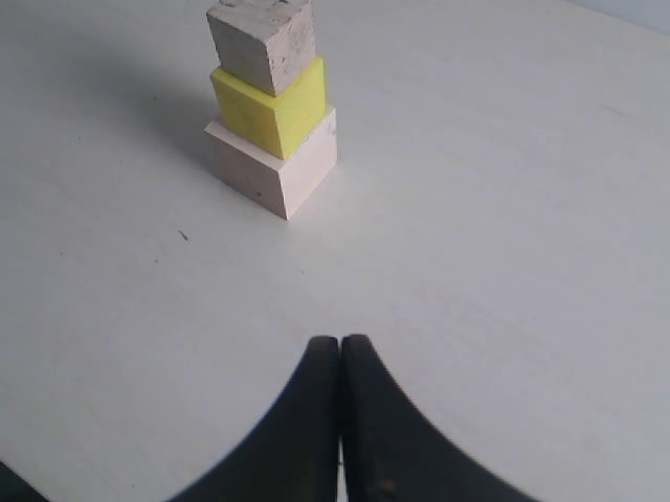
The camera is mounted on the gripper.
Who is nearer to the camera, the surface at x=622, y=48 or the surface at x=482, y=205? Answer in a sentence.
Depth-wise, of the surface at x=622, y=48 and the surface at x=482, y=205, the nearer is the surface at x=482, y=205.

How far is the surface at x=111, y=20 away from the surface at x=622, y=48? Answer in a sentence.
The 3D distance between the surface at x=111, y=20 and the surface at x=622, y=48 comes to 59.4 cm.

How far does the camera sit from the surface at x=662, y=341? Answer in a sentence.
The scene depth at the surface at x=662, y=341 is 42.2 cm.

I want to know how far the surface at x=427, y=425 is from the camera. Answer in a sentence.
The camera is separated from the surface at x=427, y=425 by 8.1 cm.

Which is nearer to us in this shot, the surface at x=111, y=20 or the surface at x=136, y=329? Answer in a sentence.
Between the surface at x=111, y=20 and the surface at x=136, y=329, the one closer to the camera is the surface at x=136, y=329.

I need to know: is the surface at x=30, y=387 over 87 cm from the camera?
Nope.

Give me the direct distance from the surface at x=662, y=341 to the surface at x=30, y=387. Answer in a sentence.
The 3D distance between the surface at x=662, y=341 and the surface at x=30, y=387 comes to 51.0 cm.

